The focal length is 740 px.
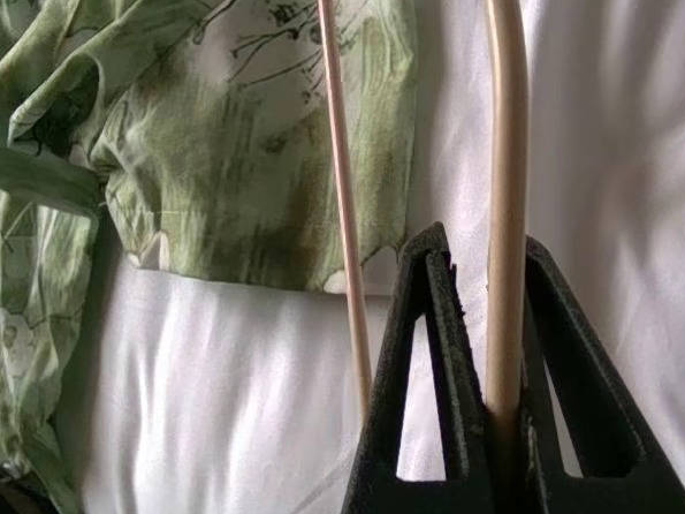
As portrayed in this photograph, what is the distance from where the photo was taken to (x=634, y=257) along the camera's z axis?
0.639ft

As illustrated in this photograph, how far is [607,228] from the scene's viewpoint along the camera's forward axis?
0.200 m

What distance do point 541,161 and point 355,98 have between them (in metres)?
0.079

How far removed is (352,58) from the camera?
0.267 metres

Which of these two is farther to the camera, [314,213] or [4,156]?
[4,156]

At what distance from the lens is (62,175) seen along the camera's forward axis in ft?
1.236

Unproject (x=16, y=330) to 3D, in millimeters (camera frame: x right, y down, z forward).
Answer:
(-172, 39, 408)

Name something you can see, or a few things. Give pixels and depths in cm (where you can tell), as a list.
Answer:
- shirt (161, 78): 29.2 cm
- hanger (504, 150)

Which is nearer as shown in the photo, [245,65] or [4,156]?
[245,65]

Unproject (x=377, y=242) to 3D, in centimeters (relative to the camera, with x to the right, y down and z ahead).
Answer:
(1.2, -0.5, 24.9)

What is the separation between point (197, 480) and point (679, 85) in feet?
0.852

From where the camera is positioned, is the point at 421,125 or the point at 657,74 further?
the point at 421,125

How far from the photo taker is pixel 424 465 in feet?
0.853

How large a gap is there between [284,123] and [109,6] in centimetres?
9.4

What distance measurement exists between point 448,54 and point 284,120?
0.072 m

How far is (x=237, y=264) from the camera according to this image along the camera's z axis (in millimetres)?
272

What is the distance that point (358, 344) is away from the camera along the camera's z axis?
264 millimetres

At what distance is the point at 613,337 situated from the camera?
199 millimetres
